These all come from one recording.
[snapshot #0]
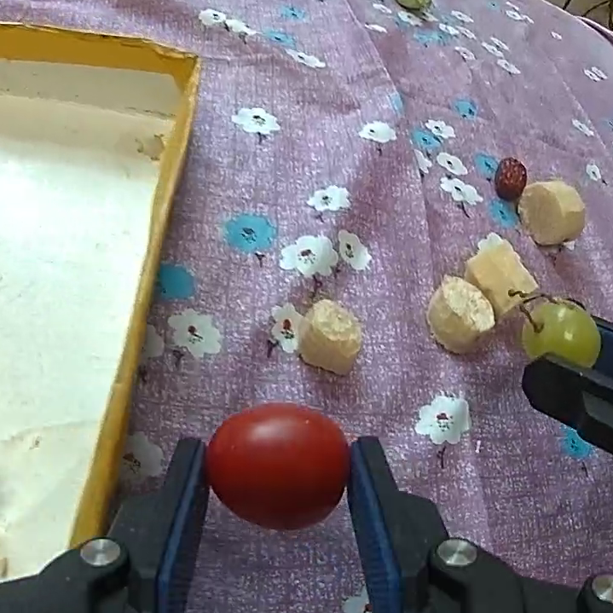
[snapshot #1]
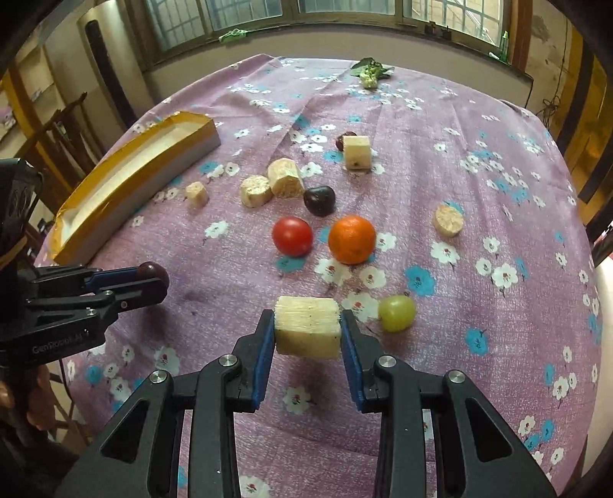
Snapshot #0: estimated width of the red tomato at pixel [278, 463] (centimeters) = 3.2
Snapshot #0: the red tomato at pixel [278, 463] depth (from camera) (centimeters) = 10.7
